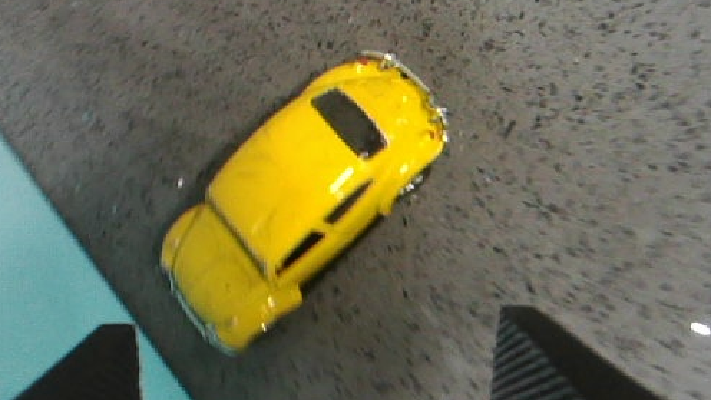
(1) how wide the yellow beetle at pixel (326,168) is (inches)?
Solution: 1.8 in or so.
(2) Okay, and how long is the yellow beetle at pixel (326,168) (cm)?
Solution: I make the yellow beetle at pixel (326,168) about 11.0 cm.
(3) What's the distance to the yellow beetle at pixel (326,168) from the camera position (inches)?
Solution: 8.2 in.
